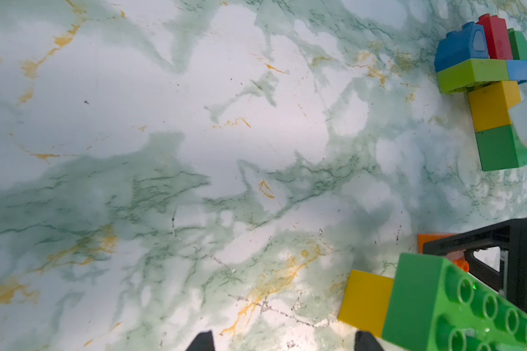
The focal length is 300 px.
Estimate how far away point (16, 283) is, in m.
0.121
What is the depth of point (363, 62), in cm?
23.6
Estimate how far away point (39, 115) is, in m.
0.131
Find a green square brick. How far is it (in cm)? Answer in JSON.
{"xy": [503, 153], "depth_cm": 28.9}
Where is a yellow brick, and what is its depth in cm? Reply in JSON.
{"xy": [365, 301], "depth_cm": 18.9}
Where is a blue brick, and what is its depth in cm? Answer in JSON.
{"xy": [464, 43], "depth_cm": 26.2}
